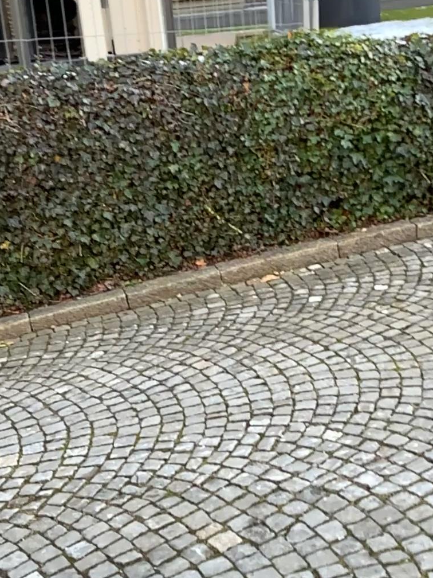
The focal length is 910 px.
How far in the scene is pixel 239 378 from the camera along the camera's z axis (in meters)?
4.53

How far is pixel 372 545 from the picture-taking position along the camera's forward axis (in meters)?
2.97

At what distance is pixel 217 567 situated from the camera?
2999 millimetres

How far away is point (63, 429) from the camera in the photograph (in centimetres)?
428

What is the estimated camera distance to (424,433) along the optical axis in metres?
3.70

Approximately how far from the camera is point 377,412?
3948 millimetres

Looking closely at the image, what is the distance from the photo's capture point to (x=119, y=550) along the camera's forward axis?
3205 mm

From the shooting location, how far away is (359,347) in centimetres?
465
